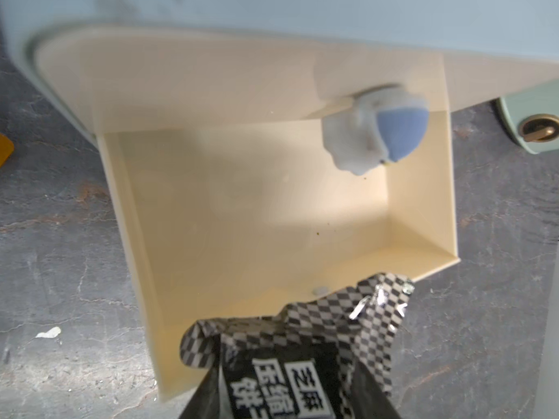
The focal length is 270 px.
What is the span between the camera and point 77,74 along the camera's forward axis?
45 mm

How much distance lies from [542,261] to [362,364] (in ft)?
1.675

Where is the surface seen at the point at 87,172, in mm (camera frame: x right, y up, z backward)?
(-119, 21, -172)

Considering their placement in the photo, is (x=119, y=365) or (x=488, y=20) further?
(x=119, y=365)

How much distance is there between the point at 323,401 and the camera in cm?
7.5

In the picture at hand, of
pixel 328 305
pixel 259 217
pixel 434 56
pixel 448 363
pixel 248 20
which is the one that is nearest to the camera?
pixel 248 20

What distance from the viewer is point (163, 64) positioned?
0.149ft

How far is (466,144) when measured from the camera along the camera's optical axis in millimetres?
330

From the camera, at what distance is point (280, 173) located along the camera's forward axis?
0.161 m

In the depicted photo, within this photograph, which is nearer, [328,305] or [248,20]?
[248,20]

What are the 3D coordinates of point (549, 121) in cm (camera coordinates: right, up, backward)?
(30.2, 9.2, -30.2)

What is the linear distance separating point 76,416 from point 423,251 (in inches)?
9.53

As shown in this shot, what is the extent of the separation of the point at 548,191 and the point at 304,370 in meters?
0.539

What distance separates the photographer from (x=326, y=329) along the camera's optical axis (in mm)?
85

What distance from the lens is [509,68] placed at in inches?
3.22

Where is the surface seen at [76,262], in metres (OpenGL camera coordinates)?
(-0.125, -0.031, -0.170)

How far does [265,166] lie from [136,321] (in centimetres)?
13.2

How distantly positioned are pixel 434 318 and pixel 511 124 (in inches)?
9.45

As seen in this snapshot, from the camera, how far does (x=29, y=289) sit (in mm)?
160

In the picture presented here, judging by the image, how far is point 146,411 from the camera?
7.31 inches

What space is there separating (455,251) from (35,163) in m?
0.251

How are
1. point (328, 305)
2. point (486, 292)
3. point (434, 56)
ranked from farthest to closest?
point (486, 292), point (328, 305), point (434, 56)

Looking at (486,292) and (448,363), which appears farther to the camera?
(486,292)
